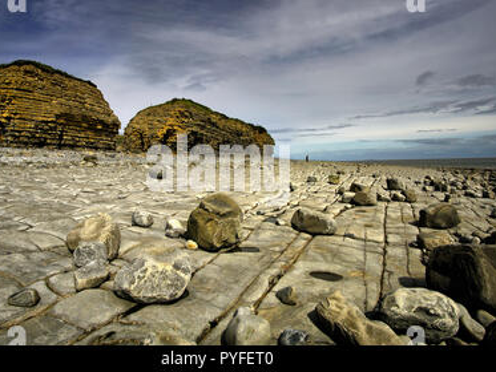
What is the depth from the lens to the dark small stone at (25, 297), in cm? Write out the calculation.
Edge pixels: (7, 298), (40, 298)
Real size across the view ≈ 24.4 cm
Size in pixels = 40 - 7 = 33 px
Focal length ≈ 270 px
Distance from the camera = focal length · real size / size in pixels = 270 · 24.4 / 33 = 199.6 cm
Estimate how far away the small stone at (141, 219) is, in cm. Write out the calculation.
Edge pixels: (130, 219), (153, 219)
Real size across the view ≈ 35.5 cm
Size in pixels = 153 - 130 = 23 px
Distance from the camera = focal length · real size / size in pixels = 270 · 35.5 / 23 = 416.7 cm
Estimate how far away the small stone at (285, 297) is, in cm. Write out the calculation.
Edge pixels: (275, 296), (297, 296)
Real size across the view ≈ 18.1 cm
Size in pixels = 297 - 275 = 22 px
Distance from the camera = focal length · real size / size in pixels = 270 · 18.1 / 22 = 222.1 cm
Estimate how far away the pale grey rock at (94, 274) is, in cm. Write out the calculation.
Edge pixels: (73, 273), (110, 273)
Real size across the view ≈ 32.4 cm
Size in pixels = 110 - 73 = 37 px
Distance from the camera = focal length · real size / size in pixels = 270 · 32.4 / 37 = 236.4 cm
